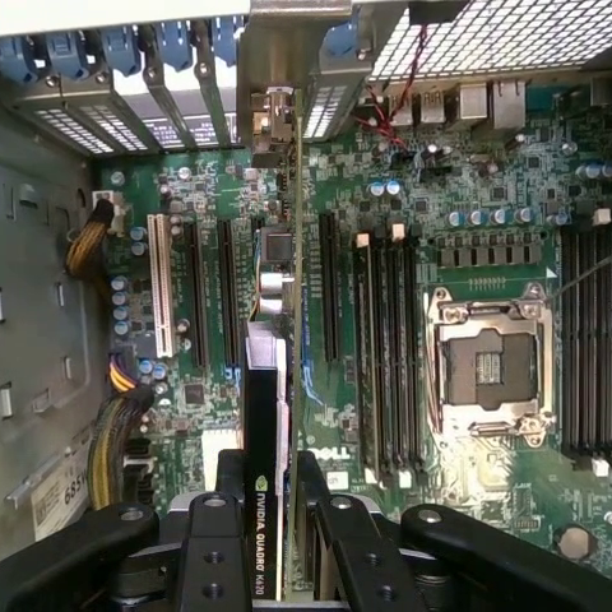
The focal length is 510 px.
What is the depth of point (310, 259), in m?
0.304
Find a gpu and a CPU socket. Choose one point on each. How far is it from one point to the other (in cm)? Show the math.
Gpu: at (268, 384), depth: about 13.3 cm
CPU socket: at (486, 370), depth: about 30.5 cm
Difference in the image plane: about 14.6 cm
Depth difference = 30.5 - 13.3 = 17.2 cm
Total distance = sqrt(difference in the image plane^2 + depth difference^2) = sqrt(14.6^2 + 17.2^2) = 22.6 cm
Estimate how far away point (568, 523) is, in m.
0.312
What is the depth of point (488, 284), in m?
0.301
